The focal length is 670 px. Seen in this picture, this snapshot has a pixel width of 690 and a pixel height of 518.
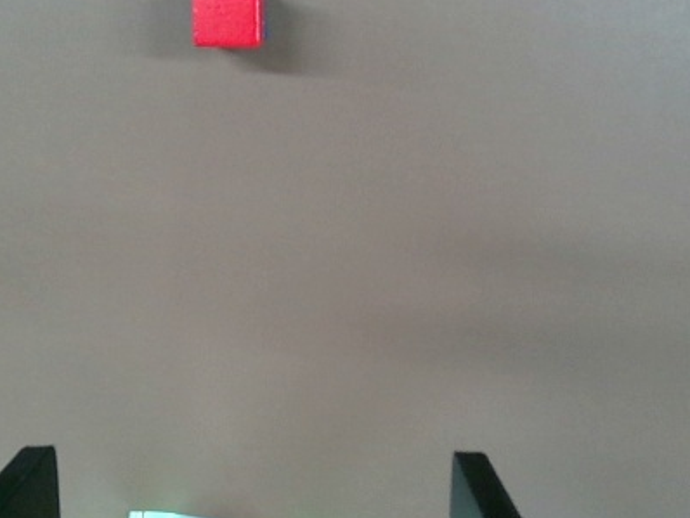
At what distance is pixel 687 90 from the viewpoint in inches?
24.12

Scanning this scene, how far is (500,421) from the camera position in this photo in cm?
71.2

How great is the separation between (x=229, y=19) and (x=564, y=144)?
32.2 centimetres

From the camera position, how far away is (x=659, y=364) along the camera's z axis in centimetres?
70.2

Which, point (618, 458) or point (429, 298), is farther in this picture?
point (618, 458)

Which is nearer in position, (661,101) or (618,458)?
(661,101)

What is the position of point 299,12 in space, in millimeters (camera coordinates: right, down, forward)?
(-40, -213, 569)

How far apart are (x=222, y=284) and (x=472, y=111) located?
0.931 feet

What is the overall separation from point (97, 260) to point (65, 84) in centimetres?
16.7

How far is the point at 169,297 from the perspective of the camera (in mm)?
646

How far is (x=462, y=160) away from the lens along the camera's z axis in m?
0.620

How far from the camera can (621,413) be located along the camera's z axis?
28.24 inches

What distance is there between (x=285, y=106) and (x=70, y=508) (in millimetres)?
489

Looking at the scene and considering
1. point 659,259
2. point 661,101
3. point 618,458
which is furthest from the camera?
point 618,458

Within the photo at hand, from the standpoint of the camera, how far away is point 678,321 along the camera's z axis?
68.7 centimetres

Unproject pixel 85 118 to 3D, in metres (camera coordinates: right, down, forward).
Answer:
(-0.234, -0.127, 0.586)

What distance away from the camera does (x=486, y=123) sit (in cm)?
61.0

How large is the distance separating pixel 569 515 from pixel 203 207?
0.516 metres

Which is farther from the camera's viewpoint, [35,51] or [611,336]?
[611,336]

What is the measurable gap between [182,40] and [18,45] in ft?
0.476

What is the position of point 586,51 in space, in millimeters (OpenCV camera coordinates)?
(213, -184, 595)

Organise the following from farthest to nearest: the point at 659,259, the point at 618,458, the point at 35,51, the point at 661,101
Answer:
the point at 618,458 → the point at 659,259 → the point at 661,101 → the point at 35,51

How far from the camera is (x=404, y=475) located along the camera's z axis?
0.727 meters
